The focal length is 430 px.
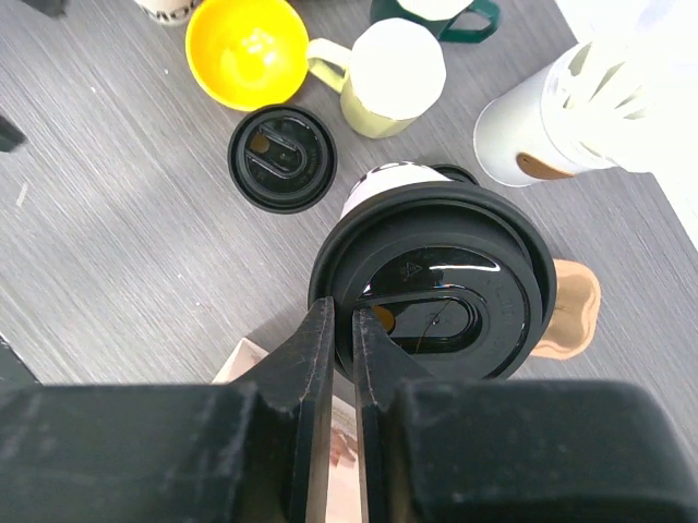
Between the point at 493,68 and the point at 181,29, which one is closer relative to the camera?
the point at 181,29

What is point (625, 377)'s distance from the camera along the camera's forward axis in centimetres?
53.1

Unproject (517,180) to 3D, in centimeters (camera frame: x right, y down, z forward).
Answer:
(18.1, -8.8, 46.3)

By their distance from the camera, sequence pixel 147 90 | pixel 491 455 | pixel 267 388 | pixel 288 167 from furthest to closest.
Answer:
pixel 147 90 → pixel 288 167 → pixel 267 388 → pixel 491 455

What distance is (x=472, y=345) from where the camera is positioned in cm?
15.1

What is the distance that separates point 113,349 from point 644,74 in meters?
0.556

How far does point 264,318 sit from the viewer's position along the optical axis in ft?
1.510

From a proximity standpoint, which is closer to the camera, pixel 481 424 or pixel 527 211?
pixel 481 424

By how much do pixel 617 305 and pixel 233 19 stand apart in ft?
1.772

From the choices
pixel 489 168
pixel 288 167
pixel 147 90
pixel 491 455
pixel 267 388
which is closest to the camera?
pixel 491 455

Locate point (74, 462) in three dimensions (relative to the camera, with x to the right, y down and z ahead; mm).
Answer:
(-20, 15, 31)

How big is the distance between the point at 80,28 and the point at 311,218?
0.966ft

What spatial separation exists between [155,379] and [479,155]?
1.411 ft

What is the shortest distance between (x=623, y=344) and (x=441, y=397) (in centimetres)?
60.3

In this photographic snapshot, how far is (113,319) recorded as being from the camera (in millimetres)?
437

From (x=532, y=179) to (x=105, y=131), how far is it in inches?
17.28

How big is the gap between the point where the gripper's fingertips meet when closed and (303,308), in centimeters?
32.2

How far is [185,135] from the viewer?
1.440 ft

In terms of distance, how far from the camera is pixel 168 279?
1.455ft

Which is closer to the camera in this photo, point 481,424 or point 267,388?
point 481,424

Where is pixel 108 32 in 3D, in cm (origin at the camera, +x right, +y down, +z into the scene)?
(-24.2, -22.9, 42.3)

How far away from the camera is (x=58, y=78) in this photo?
41.8 centimetres

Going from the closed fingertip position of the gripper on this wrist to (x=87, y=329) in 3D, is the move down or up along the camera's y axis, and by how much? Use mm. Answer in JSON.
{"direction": "down", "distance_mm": 52}

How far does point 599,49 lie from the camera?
1.120ft

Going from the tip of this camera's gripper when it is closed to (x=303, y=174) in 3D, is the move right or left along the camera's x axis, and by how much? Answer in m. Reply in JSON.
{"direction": "left", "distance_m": 0.035}

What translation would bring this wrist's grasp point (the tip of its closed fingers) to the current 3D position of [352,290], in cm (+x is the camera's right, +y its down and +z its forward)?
(0.3, -0.8, -0.9)

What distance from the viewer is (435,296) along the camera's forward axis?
0.470 ft
